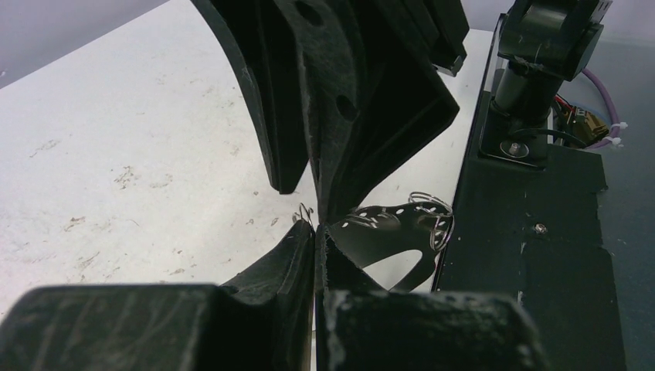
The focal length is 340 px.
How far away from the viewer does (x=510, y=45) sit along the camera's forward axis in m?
0.338

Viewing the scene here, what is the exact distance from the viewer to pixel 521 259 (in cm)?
29.0

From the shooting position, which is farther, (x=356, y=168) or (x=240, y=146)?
(x=240, y=146)

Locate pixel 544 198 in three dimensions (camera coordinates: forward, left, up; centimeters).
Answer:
(33.2, -22.0, -0.9)

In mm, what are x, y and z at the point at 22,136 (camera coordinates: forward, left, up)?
(446, 411, 72)

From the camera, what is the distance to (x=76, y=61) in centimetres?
58.7

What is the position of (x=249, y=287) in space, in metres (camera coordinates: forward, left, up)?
(0.075, 0.017, -0.022)

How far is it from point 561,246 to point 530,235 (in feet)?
0.087

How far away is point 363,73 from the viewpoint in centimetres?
8.6

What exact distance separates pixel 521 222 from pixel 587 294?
76 mm

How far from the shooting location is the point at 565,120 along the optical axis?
418mm

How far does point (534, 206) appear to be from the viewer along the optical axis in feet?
1.070

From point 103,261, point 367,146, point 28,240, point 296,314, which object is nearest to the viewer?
point 296,314

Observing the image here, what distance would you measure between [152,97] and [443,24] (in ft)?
1.630

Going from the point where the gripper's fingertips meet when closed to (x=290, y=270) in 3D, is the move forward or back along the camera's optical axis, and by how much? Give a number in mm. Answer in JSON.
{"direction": "back", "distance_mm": 61}

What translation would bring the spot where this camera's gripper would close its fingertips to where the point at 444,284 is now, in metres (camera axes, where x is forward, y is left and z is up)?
(0.130, -0.105, -0.062)

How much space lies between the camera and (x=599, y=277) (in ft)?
0.900

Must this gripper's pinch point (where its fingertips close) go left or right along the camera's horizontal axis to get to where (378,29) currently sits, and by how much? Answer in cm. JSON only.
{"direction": "right", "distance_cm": 1.9}

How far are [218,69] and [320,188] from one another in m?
0.479

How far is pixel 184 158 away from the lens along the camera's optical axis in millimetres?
400

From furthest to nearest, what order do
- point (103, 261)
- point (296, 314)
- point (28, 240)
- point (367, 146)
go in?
point (28, 240) → point (103, 261) → point (367, 146) → point (296, 314)

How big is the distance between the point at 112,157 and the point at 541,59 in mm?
489

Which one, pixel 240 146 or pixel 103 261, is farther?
pixel 240 146

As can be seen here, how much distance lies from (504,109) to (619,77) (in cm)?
22.2

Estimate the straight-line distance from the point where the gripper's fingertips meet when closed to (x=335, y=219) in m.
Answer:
0.010

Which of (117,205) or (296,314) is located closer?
(296,314)

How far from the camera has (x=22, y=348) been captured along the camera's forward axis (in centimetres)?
2.9
